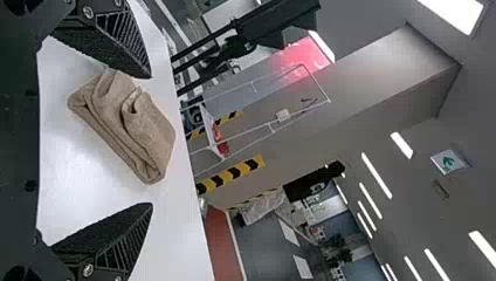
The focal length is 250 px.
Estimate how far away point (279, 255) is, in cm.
500.8
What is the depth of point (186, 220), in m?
0.572
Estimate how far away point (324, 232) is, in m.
13.812
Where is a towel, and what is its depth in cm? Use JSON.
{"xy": [112, 104], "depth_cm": 46.4}
